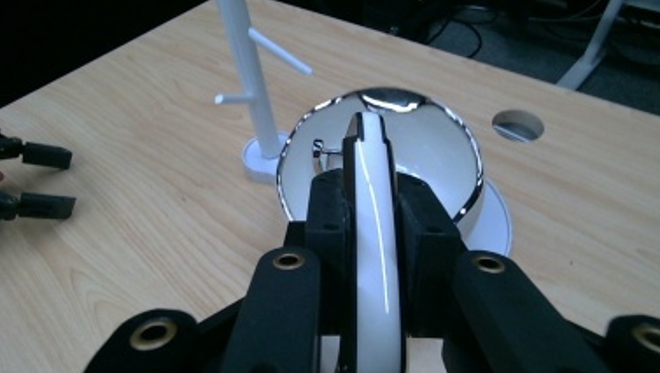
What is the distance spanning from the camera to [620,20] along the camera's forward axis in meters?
1.520

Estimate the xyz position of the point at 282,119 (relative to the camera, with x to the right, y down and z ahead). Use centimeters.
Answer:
(-5.2, -7.4, 42.6)

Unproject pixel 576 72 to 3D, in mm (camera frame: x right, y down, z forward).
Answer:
(889, -410, 1352)

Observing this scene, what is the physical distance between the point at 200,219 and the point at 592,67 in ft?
5.061

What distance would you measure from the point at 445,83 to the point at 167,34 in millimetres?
431

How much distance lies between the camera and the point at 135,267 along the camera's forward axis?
1.053 ft

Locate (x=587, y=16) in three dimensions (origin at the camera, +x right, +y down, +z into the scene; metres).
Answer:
(1.080, -0.713, 1.575)

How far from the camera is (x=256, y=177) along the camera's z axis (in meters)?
0.366

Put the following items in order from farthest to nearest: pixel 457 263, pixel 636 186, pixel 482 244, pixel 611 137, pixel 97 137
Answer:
pixel 97 137 → pixel 611 137 → pixel 636 186 → pixel 482 244 → pixel 457 263

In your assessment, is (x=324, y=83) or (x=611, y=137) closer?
(x=611, y=137)

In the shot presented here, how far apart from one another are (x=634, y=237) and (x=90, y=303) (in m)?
0.431

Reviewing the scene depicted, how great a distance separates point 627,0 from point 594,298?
1.475m

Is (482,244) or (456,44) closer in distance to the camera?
(482,244)

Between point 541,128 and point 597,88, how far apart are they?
125.2cm

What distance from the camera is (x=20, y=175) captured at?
1.357ft

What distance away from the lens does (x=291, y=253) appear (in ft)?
0.245

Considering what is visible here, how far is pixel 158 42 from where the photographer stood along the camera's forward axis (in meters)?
0.576

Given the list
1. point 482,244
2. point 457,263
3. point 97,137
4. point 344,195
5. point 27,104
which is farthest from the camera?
point 27,104

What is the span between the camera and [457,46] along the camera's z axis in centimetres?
160.0

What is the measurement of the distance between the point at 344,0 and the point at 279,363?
55.99 inches

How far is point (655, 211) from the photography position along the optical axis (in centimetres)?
30.2

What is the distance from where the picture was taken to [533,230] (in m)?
0.303
